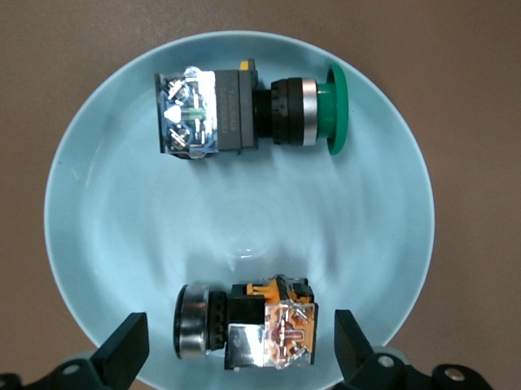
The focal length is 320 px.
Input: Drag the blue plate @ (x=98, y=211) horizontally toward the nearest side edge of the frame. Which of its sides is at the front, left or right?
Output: left
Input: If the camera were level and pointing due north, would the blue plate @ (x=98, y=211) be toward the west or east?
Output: west
